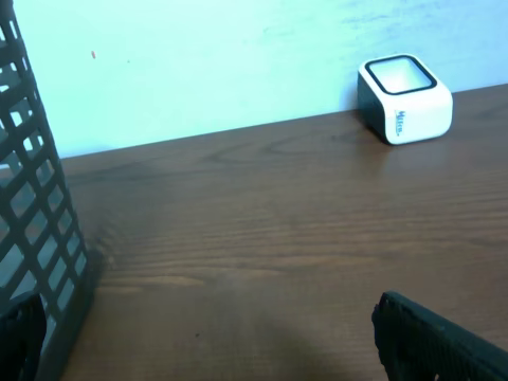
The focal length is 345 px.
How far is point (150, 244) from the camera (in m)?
0.388
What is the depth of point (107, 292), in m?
0.339
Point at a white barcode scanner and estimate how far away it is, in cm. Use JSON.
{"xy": [404, 97], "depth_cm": 44.4}
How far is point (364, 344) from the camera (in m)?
0.246
